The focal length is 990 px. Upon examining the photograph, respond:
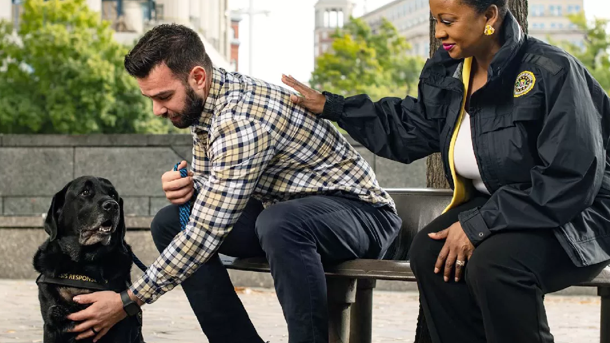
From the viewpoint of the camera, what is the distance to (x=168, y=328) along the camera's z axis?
757 centimetres

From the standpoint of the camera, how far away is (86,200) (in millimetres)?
4006

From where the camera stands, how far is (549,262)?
3.35 m

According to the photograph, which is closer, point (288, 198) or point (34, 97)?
point (288, 198)

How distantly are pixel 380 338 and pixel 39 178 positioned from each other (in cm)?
705

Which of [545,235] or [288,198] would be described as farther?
[288,198]

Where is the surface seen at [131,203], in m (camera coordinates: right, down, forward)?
(-2.21, 0.41, 12.55)

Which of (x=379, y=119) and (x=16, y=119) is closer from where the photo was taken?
(x=379, y=119)

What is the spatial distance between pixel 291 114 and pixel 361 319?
183 centimetres

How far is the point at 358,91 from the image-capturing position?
185 ft

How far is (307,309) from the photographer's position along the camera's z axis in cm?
375

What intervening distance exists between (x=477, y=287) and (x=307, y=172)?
3.62ft

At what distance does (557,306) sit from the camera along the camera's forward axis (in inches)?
400

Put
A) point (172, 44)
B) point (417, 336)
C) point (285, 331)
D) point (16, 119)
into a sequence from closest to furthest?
point (172, 44), point (417, 336), point (285, 331), point (16, 119)

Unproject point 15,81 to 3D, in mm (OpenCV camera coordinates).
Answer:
(-13301, -4139, 45288)

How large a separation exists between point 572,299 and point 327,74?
46599mm

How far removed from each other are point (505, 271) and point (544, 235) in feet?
0.67

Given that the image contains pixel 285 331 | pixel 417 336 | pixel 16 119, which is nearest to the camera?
pixel 417 336

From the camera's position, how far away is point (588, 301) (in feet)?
35.0

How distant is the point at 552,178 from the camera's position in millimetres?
3318

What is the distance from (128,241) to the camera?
11045 mm

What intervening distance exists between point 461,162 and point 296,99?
2.59ft

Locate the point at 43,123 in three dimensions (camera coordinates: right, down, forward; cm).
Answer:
(-1198, -221, 4516)
